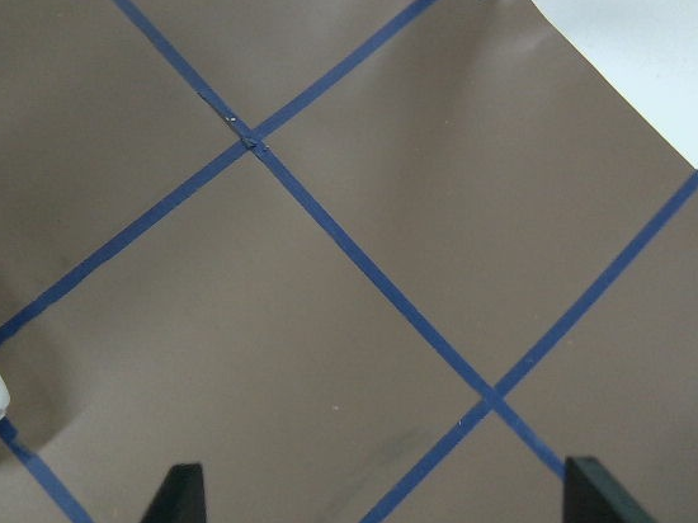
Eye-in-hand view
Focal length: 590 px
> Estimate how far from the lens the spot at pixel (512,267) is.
Its depth is about 415 millimetres.
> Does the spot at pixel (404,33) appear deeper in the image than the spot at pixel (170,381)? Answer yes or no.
yes
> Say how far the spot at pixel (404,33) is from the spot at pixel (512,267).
The distance is about 190 millimetres.
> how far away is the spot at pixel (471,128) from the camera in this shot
431 millimetres, roughly.
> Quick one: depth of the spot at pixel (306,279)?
The depth is 396 millimetres.
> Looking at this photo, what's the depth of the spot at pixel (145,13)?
Roughly 419 millimetres.
